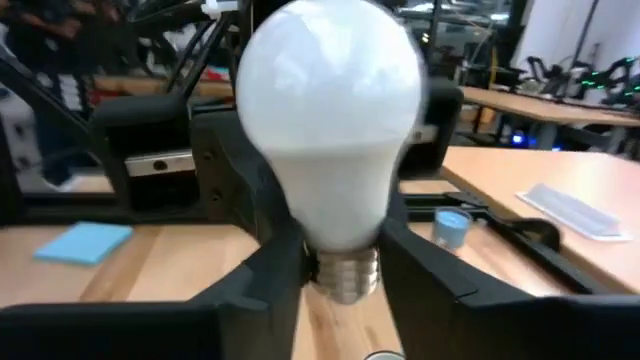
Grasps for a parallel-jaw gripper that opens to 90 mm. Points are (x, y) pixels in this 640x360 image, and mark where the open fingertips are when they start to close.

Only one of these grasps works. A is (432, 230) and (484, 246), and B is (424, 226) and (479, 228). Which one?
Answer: B

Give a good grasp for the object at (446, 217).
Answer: [[426, 218], [474, 233]]

